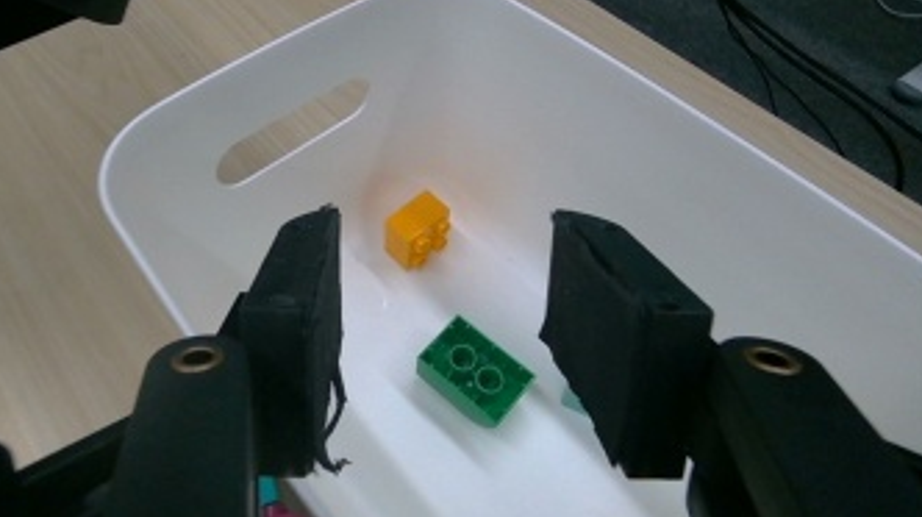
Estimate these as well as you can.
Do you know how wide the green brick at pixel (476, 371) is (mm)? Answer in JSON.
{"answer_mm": 46}

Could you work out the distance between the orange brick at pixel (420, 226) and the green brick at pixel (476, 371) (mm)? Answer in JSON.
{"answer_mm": 80}

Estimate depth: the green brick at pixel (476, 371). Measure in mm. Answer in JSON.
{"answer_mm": 286}

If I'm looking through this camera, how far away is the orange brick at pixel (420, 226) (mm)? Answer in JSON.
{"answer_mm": 320}

